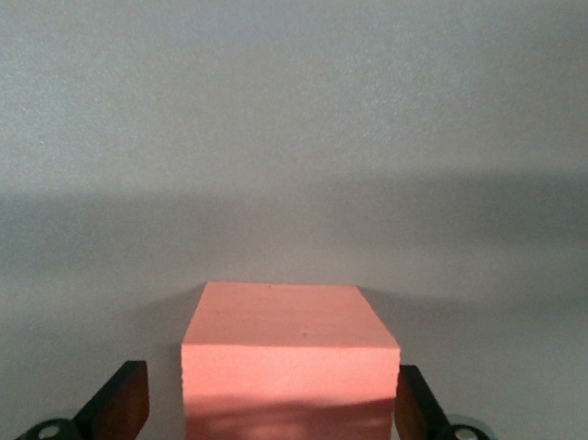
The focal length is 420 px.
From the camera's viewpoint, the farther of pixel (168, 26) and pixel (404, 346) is pixel (404, 346).
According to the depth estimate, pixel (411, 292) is 17.8 centimeters from the camera.
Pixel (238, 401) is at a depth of 11.7 centimeters.
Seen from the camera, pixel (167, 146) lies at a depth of 16.2 centimeters.
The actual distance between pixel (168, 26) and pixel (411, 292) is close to 14.2 centimeters.
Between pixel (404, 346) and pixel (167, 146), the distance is 12.9 centimeters.
